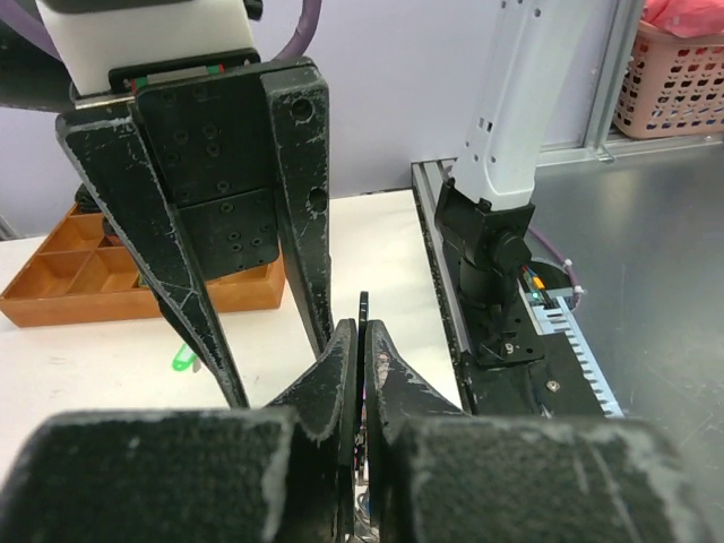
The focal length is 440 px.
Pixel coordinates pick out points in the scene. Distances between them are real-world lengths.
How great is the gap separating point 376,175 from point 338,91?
15.6 cm

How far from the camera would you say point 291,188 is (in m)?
0.156

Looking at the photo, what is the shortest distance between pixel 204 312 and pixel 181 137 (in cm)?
6.1

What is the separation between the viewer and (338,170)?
0.741m

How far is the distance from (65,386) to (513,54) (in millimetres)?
558

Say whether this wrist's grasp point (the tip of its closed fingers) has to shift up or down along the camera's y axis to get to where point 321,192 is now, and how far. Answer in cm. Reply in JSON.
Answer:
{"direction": "up", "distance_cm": 4.8}

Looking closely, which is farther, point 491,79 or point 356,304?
point 356,304

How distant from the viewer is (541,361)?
441mm

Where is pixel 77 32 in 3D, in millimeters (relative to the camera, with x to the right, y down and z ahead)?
(-82, -67, 122)

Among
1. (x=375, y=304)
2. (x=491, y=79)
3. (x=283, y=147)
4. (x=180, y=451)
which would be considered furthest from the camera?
(x=375, y=304)

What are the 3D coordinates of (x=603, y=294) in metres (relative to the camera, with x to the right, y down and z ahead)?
(0.266, 0.027, 0.498)

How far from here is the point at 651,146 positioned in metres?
0.701

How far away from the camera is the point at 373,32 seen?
1.979 ft

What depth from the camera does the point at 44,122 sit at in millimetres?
654

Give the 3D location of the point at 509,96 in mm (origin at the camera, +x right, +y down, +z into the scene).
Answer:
(108, -134, 337)

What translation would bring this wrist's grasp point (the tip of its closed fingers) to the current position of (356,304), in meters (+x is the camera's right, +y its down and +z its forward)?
(-0.012, 0.022, 0.383)

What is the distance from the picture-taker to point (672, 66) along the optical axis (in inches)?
24.50

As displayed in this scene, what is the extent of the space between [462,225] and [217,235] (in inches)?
11.06

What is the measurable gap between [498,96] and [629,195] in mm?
389

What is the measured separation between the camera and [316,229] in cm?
16.5

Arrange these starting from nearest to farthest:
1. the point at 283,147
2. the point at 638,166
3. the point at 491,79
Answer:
the point at 283,147 < the point at 491,79 < the point at 638,166

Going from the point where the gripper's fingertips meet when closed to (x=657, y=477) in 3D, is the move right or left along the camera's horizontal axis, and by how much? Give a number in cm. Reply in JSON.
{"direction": "right", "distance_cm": 2.3}

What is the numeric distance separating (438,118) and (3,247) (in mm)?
725

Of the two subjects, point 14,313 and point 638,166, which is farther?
point 638,166

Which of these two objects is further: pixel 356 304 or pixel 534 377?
pixel 356 304

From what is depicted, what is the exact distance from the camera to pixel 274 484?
0.031 metres

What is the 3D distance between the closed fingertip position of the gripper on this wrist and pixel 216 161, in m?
0.079
